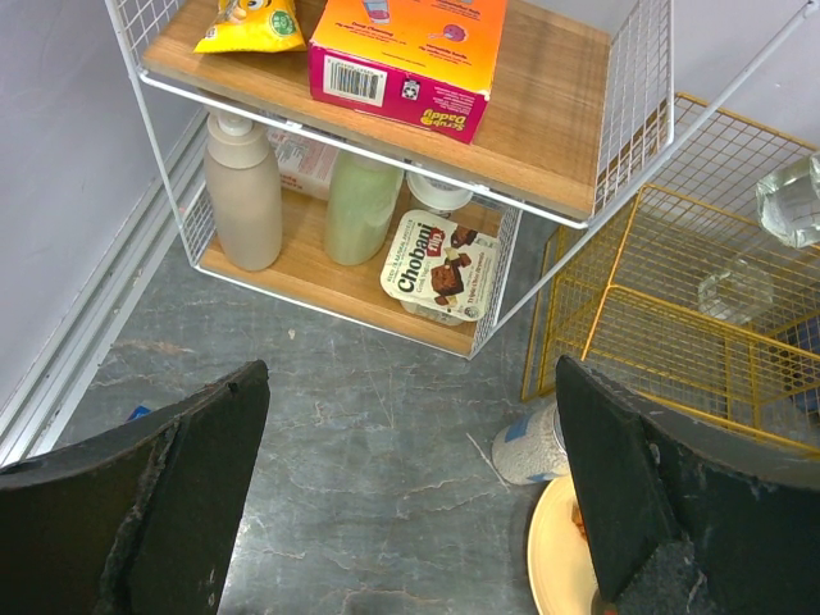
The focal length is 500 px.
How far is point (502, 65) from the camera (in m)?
0.356
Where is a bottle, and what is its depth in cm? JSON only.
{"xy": [240, 156], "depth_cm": 38.1}
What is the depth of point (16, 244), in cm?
41.0
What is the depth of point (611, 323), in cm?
59.4
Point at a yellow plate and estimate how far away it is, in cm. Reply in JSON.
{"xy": [559, 560], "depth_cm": 46.3}
